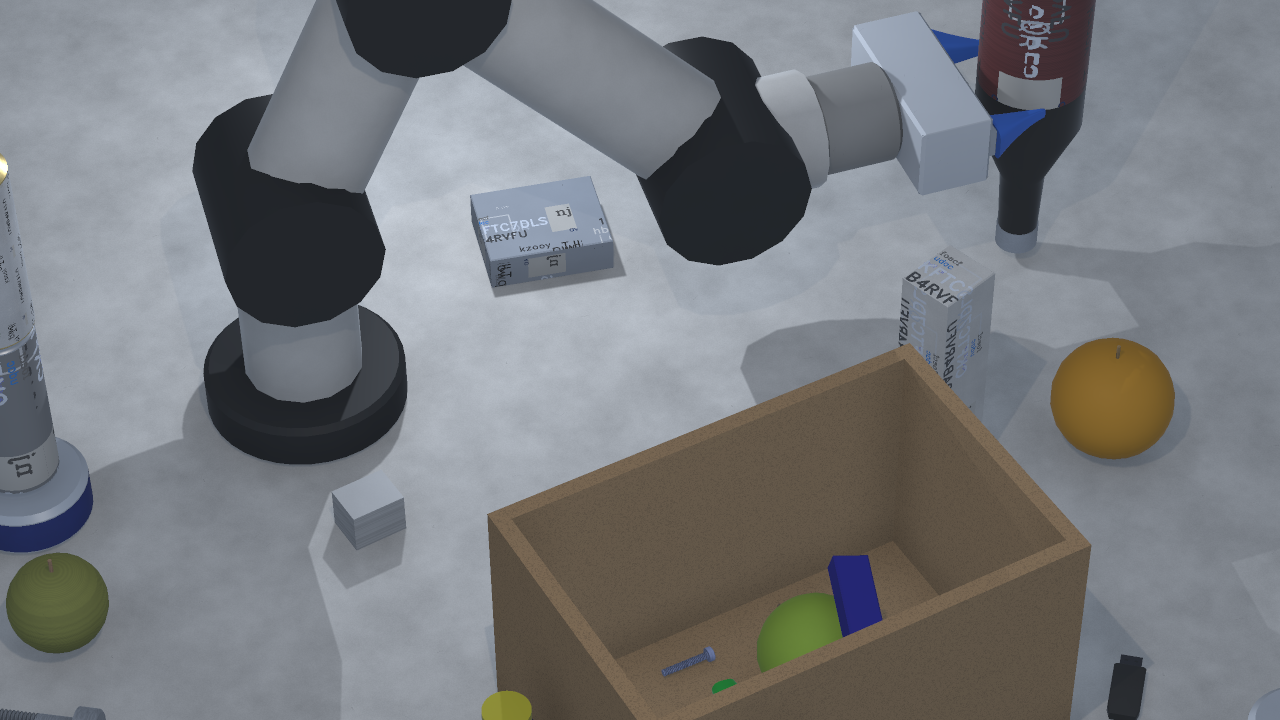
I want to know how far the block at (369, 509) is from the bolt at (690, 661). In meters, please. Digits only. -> 0.24
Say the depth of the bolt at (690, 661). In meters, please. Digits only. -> 2.14
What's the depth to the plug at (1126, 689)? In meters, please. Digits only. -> 2.12
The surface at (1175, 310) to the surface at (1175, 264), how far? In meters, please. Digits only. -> 0.05
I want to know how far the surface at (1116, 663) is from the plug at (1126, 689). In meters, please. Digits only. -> 0.02
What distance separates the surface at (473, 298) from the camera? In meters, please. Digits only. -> 2.40
